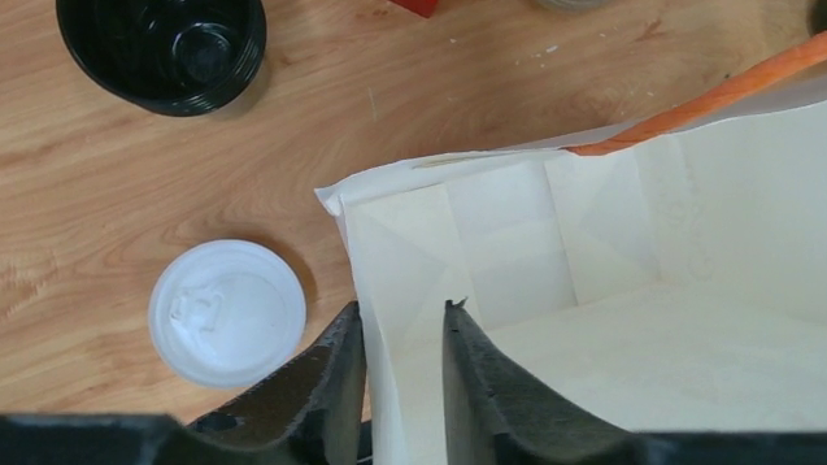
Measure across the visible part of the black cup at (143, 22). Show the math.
Actual size ≈ 9.1 cm
Edges: (59, 22), (264, 22)
Size in pixels = 264 − 59 = 205 px
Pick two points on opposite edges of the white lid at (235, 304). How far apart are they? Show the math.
Actual size ≈ 9.2 cm
Edges: (172, 368), (281, 258)
Size in pixels = √((281 − 172)² + (368 − 258)²) = 155 px
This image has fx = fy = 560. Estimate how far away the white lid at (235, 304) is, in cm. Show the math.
Depth = focal length × actual size / size in pixels = 560 × 9.2 / 155 = 33.2 cm
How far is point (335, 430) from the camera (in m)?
0.081
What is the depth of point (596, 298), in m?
0.401
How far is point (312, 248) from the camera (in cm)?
39.1
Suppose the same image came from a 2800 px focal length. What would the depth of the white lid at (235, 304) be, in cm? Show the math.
Depth = focal length × actual size / size in pixels = 2800 × 9.2 / 155 = 166.2 cm
